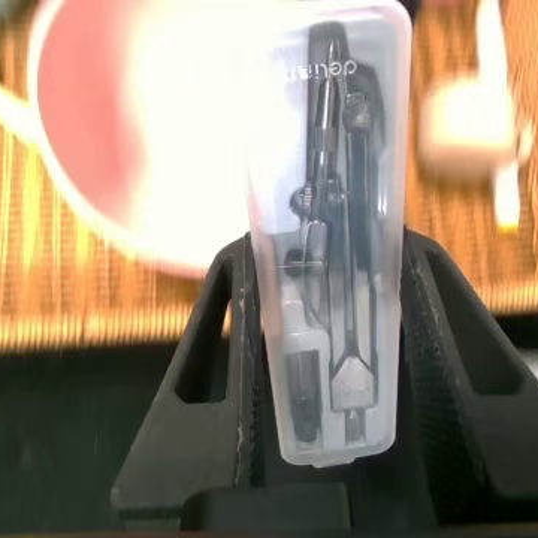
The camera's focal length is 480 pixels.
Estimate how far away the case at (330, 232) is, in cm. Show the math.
Physical size ≈ 3.5 cm
Opposite edges: (249, 229), (402, 235)
Size in pixels = sqrt((402 - 249)^2 + (235 - 229)^2) = 153 px
Distance from the camera = focal length * physical size / size in pixels = 480 * 3.5 / 153 = 11.0 cm
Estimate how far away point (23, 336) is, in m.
0.22
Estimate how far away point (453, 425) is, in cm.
7.6
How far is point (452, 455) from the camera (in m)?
0.08
